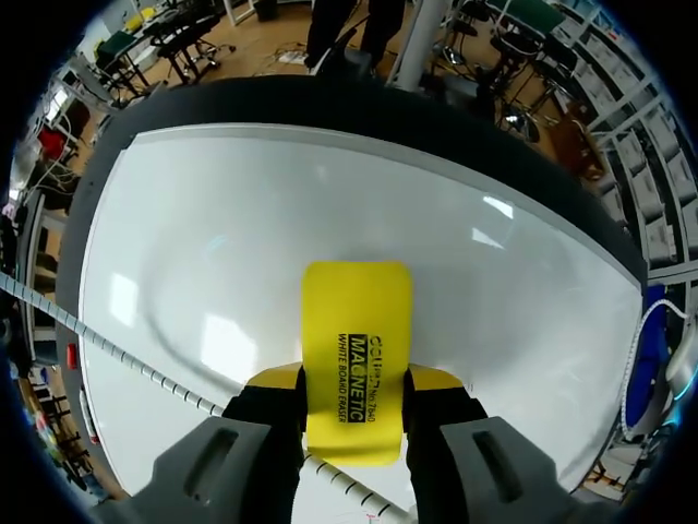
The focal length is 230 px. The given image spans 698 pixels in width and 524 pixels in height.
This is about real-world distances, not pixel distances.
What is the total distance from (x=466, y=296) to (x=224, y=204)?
0.580 ft

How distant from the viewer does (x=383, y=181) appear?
0.479ft

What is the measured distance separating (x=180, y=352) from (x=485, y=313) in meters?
0.218

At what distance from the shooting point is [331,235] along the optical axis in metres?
0.139

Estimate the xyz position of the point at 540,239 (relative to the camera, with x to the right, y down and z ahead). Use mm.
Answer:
(158, -23, 148)

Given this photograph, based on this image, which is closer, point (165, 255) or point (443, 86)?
point (165, 255)

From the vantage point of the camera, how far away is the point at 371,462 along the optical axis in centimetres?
8.1

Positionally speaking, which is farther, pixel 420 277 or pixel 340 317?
pixel 420 277

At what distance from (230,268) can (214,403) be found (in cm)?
9.9

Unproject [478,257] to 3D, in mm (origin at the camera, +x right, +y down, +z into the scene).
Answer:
(85, -7, 143)

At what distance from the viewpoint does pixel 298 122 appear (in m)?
0.150

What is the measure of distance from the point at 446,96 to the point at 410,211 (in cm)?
94.4

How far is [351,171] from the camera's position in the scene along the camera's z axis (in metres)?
0.146

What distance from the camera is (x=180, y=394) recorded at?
4.60 inches

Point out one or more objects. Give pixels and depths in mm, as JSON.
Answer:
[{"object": "eraser", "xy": [357, 354], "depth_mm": 89}]

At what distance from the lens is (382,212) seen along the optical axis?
0.143 metres

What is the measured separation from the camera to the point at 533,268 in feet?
0.474

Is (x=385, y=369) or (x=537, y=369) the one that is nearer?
(x=385, y=369)
